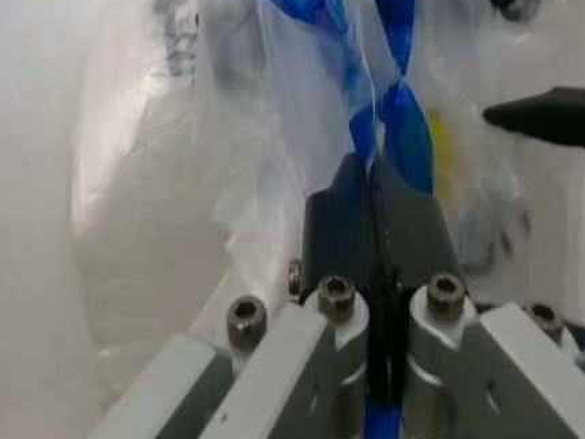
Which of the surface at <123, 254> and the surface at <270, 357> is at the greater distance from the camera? The farther one is the surface at <123, 254>.
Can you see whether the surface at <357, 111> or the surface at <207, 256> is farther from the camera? The surface at <207, 256> is further away.
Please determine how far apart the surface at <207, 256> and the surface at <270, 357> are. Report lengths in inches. Straight line: 6.1 inches.
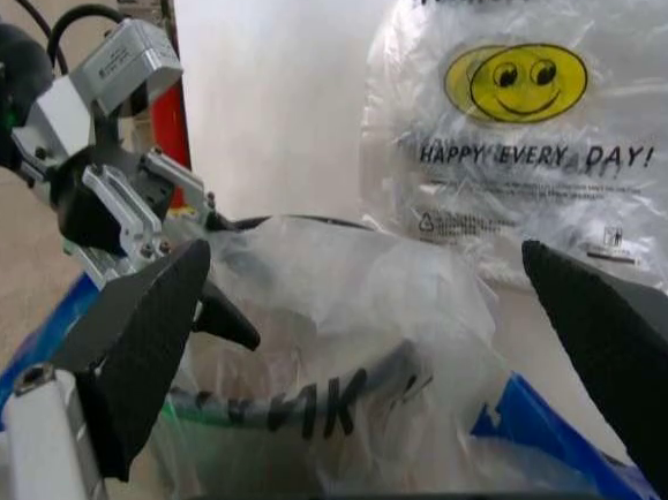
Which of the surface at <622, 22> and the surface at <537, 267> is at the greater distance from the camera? The farther one is the surface at <622, 22>.
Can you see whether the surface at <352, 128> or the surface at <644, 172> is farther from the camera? The surface at <352, 128> is further away.
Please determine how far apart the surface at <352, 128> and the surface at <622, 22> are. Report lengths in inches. Straight line: 13.2 inches.
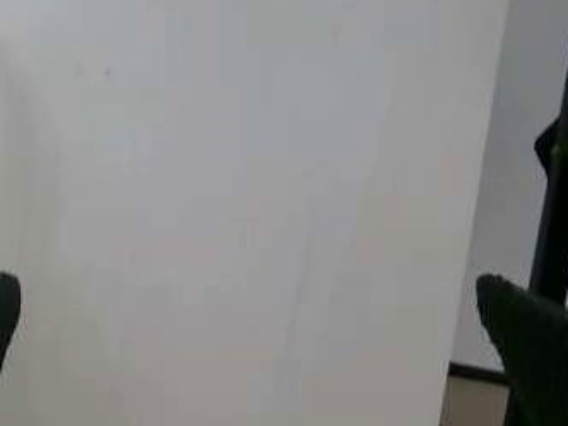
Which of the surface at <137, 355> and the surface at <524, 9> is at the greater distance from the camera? The farther one is the surface at <524, 9>.
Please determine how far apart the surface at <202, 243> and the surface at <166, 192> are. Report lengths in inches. Straight line: 1.4 inches.
